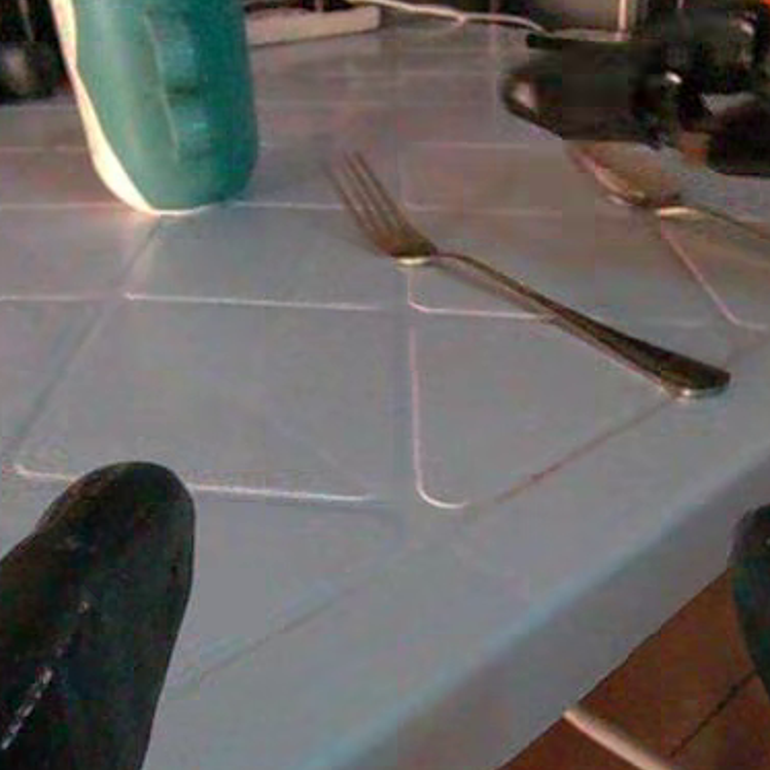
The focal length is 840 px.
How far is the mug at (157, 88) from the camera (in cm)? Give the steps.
Actual size: about 7.3 cm
Edges: (78, 98), (249, 78)
Size in the image = sqrt((249 - 78)^2 + (98 - 78)^2) = 172 px
Depth = focal length * actual size / size in the image = 840 * 7.3 / 172 = 35.7 cm
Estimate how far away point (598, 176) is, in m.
0.386
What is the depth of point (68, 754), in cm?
6.7
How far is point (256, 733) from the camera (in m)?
0.149
